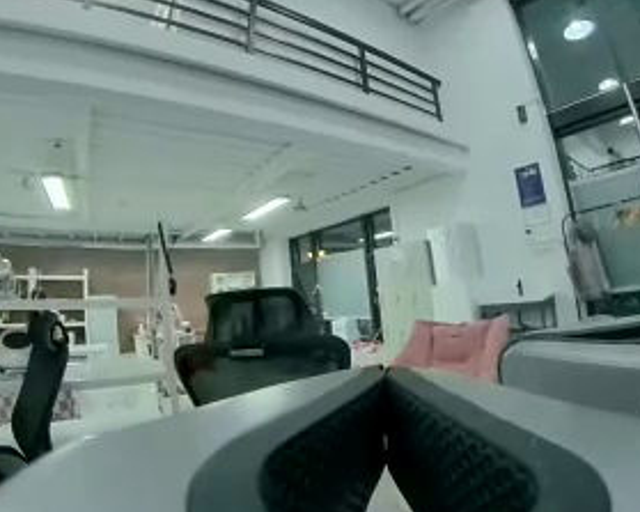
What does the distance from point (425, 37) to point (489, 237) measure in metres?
3.092

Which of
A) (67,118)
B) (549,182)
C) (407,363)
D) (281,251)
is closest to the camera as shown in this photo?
(407,363)

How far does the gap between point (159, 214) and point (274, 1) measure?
3.871m

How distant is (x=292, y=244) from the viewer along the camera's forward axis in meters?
6.982

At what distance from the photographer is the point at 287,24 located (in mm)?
2930

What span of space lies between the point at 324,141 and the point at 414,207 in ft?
7.376

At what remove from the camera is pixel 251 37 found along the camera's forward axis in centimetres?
263.4

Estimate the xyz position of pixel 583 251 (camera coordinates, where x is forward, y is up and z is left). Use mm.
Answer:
(2863, -29, -2620)

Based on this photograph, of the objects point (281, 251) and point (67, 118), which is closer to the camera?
point (67, 118)

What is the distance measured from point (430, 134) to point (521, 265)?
1832mm

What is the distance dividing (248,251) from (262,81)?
5.297 meters

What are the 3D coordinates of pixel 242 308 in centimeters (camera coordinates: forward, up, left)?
(99.9, -15.1, 22.2)

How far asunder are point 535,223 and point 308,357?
3.381m

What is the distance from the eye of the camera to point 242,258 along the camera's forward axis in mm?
7369

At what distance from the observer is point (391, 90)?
12.225ft

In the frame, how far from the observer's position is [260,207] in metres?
4.959

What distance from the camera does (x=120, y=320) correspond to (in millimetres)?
6702

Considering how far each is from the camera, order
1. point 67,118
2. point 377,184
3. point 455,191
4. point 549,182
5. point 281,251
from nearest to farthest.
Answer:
point 67,118 → point 549,182 → point 455,191 → point 377,184 → point 281,251

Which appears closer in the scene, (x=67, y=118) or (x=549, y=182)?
(x=67, y=118)

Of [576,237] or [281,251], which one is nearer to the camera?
[576,237]

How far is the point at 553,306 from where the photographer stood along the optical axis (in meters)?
3.209

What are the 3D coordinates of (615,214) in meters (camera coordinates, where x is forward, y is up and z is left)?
(2.762, 0.339, -3.029)

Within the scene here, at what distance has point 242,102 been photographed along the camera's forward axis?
2.357 m
